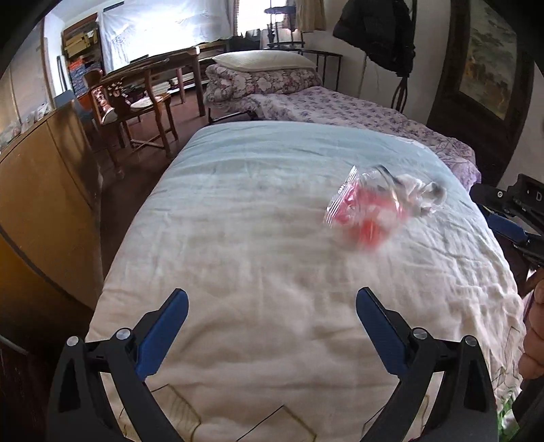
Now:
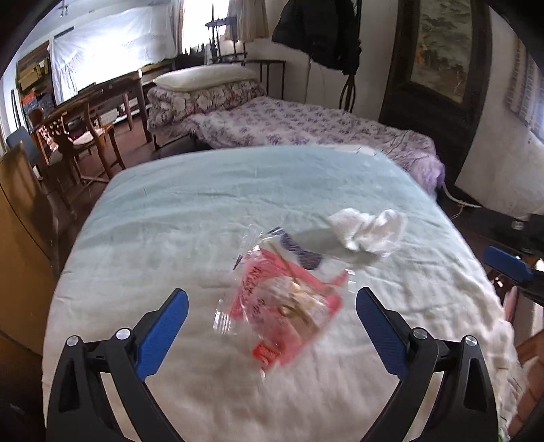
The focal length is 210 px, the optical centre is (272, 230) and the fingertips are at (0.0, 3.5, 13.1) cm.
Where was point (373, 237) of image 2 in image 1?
[423, 198]
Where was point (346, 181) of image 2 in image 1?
[404, 161]
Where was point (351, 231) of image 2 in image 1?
[410, 189]
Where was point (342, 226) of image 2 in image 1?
[405, 183]
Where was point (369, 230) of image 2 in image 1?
[421, 192]
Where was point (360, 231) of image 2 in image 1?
[415, 191]
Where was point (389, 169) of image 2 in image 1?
[436, 161]
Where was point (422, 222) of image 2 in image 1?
[457, 201]
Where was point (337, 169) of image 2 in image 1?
[396, 152]
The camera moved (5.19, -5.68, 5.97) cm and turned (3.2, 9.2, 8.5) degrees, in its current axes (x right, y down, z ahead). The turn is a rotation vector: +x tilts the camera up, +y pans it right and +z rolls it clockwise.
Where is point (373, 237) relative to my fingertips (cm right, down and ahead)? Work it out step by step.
Same point in image 1: (423, 198)
Lens distortion: too large to triangulate
Depth ≈ 17.2 cm
Right of the camera ≈ 9.1 cm
Down from the camera ≈ 0.6 cm
From the fingertips = (right, down, depth) − fingertips = (9.1, 0.6, 17.2) − (0.0, 3.5, 13.1) = (9.1, -2.9, 4.1) cm
Between the fingers? no
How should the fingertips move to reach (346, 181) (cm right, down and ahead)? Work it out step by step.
Same point in image 1: (404, 161)
Lens distortion: too large to triangulate
Depth ≈ 24.3 cm
Right of the camera ≈ 9.2 cm
Down from the camera ≈ -6.1 cm
From the fingertips = (right, down, depth) − fingertips = (9.2, -6.1, 24.3) − (0.0, 3.5, 13.1) = (9.2, -9.6, 11.2) cm
Between the fingers? no
